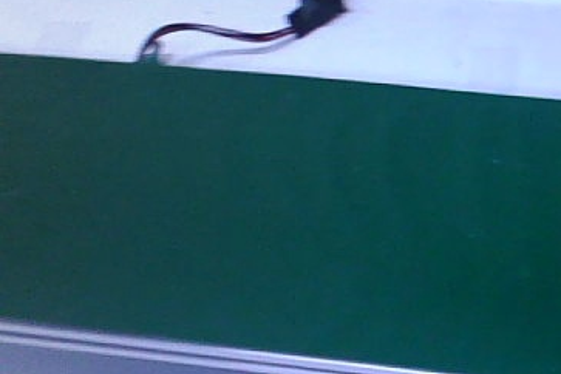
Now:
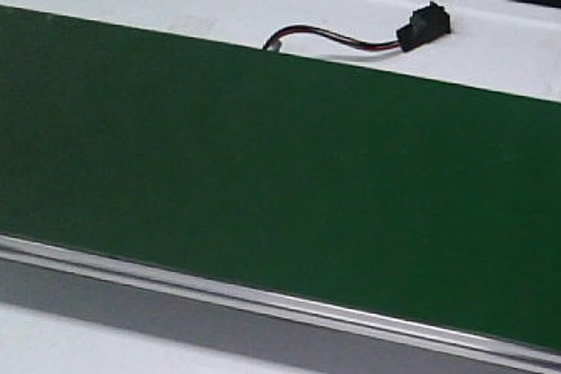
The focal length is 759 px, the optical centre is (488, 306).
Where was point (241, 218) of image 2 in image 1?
[119, 267]
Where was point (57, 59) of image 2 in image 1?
out of view
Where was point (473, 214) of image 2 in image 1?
[376, 233]
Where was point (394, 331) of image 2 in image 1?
out of view
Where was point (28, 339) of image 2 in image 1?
out of view
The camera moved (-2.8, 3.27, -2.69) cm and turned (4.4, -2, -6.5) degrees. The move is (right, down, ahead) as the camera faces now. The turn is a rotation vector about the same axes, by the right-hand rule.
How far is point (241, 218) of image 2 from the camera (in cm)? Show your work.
Same point in image 1: (119, 267)
Lens distortion: small
Corrected for the turn = (119, 267) rotated by (-4.4, 2, 6.5) degrees = (156, 286)
Parallax in x = 156 - 241 = -85 px
Pixels from centre = 156 - 488 = -332 px
Depth = (focal length * move right - pixels from centre * move ahead) / parallax = (759 * (-2.8) - (-332) * (-2.69)) / (-85) = (-2125.2 - 893.08) / (-85) = -3018.28 / (-85) = 35.5 cm
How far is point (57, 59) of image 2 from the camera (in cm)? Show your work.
Same point in image 1: out of view, so can't triangulate
Estimated depth ~ 41.9 cm
